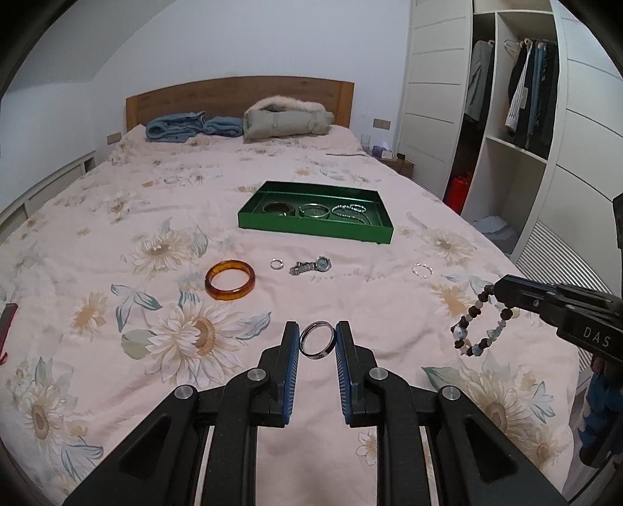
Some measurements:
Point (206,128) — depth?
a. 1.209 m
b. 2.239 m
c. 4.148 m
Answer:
a
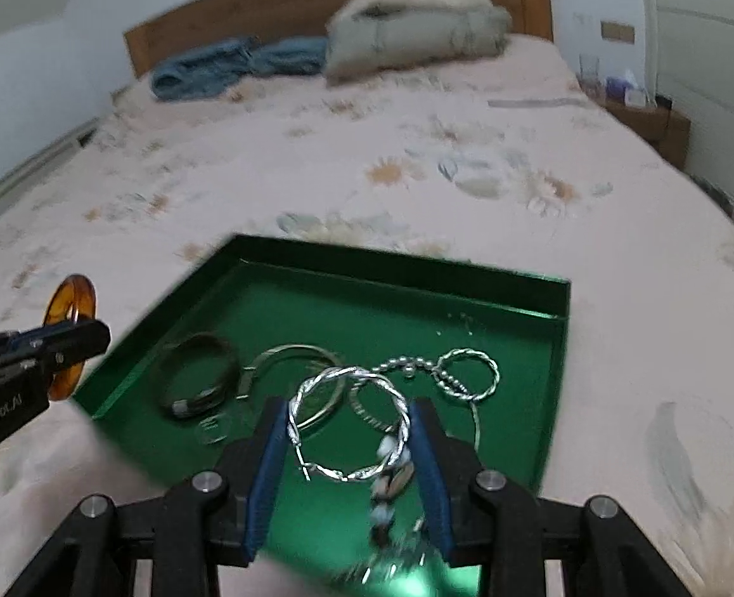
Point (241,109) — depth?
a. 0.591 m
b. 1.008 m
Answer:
b
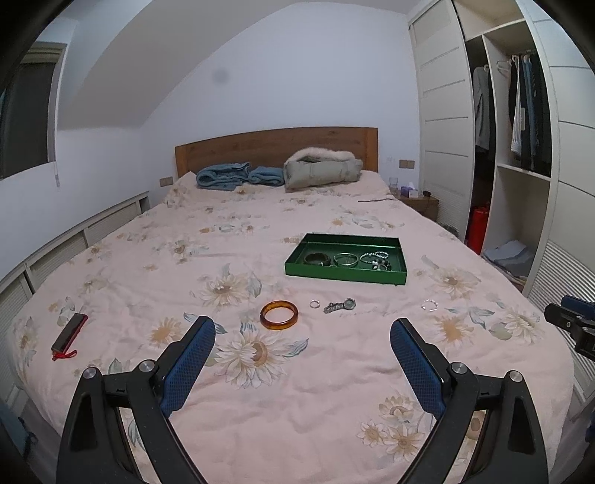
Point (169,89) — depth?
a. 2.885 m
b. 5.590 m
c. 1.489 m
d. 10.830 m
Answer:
c
